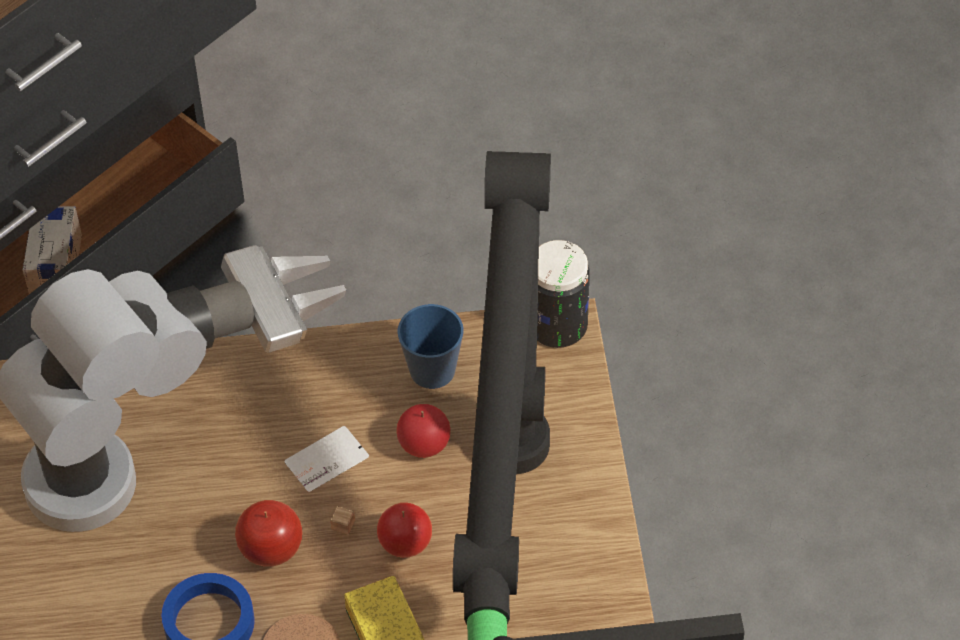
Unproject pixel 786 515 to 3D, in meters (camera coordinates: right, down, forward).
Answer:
(0.442, 0.282, 3.609)

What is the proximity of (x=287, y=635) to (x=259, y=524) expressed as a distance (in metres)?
0.128

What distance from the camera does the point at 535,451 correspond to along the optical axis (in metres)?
2.904

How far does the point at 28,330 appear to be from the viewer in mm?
3689

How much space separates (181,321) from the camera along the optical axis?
2.829 meters

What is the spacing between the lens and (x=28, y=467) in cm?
290.0

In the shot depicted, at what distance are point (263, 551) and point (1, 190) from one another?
2.469 feet

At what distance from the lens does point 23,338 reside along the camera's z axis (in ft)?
12.108

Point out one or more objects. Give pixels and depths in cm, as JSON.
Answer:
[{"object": "card", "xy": [326, 458], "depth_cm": 294.2}]

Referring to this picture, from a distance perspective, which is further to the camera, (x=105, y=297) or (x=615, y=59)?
(x=615, y=59)

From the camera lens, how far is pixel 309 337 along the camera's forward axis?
304.8 centimetres

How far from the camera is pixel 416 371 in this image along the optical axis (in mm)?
2971

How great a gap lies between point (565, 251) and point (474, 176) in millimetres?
1051

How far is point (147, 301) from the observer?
283.6cm

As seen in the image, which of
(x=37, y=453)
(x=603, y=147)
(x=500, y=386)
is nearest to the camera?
(x=500, y=386)

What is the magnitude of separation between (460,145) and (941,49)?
81.9cm

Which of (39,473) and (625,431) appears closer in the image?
(39,473)

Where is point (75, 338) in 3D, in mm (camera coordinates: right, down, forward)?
(-435, 20, 2695)
